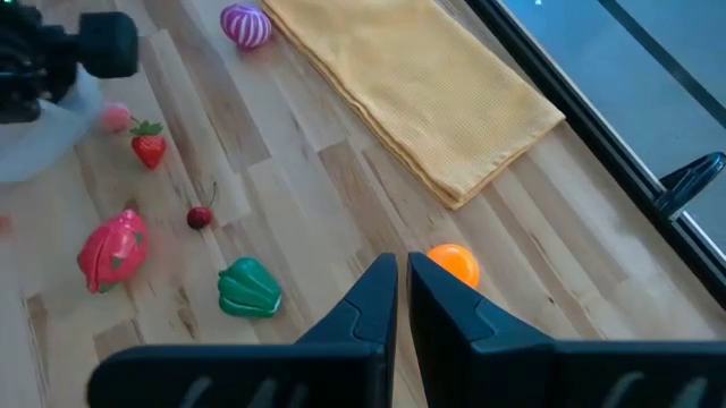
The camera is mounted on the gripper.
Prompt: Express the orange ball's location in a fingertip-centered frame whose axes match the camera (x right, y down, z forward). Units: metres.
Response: (0.074, 0.030, 0.237)

